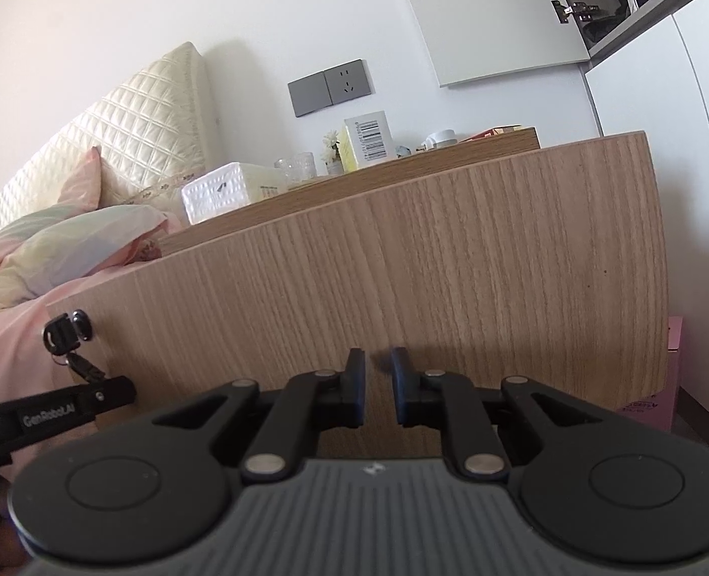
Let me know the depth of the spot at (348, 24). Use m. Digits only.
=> 0.678
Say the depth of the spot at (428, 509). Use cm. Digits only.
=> 4.8
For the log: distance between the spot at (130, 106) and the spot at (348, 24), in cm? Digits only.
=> 53.7
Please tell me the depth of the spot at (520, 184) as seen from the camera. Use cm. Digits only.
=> 11.7
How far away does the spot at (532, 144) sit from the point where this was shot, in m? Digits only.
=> 0.285
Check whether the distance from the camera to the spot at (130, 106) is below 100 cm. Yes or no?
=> Yes
